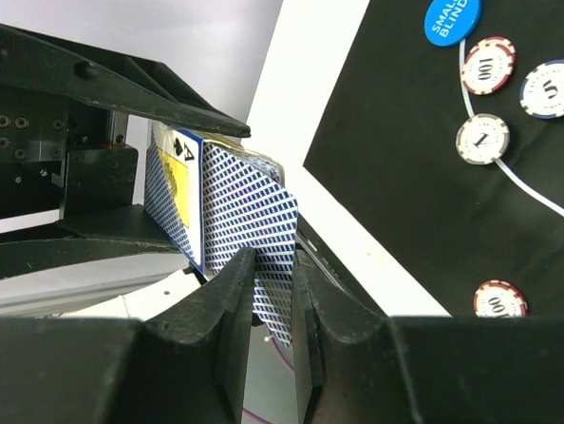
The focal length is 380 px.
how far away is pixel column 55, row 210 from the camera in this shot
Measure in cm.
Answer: 21.9 cm
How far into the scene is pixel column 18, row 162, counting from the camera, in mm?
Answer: 177 mm
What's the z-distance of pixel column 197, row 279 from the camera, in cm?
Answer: 43.1 cm
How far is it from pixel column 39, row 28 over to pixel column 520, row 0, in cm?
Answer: 51.8 cm
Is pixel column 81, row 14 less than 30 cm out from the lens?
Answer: No
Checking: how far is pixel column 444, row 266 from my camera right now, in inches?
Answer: 13.7 in
